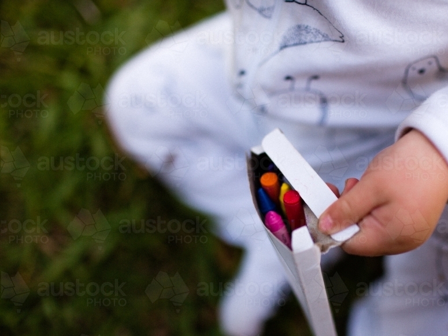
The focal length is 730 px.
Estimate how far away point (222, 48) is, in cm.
47.3
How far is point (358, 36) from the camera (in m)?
0.366
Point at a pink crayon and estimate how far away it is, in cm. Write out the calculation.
Position in the image: (277, 227)
Opposite edges: (267, 211), (290, 248)
Size in pixels = √((290 − 267)² + (248 − 211)²) = 44 px
Physical size ≈ 1.9 cm
Distance = focal length × physical size / size in pixels = 730 × 1.9 / 44 = 31.5 cm
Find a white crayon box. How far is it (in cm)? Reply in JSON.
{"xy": [302, 236], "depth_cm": 30.7}
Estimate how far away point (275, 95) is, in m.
0.416
